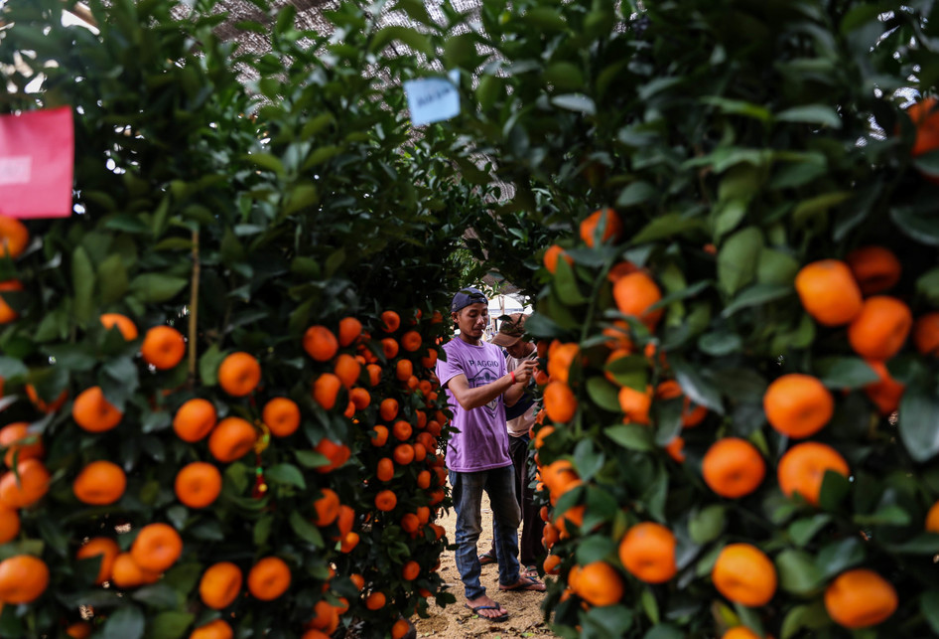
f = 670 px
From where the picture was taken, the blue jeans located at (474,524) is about 3.25 metres away.
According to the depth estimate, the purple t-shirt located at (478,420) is 3.34 metres from the camera.
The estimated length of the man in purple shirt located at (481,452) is 1.66 metres.
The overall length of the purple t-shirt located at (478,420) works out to 0.63 metres.
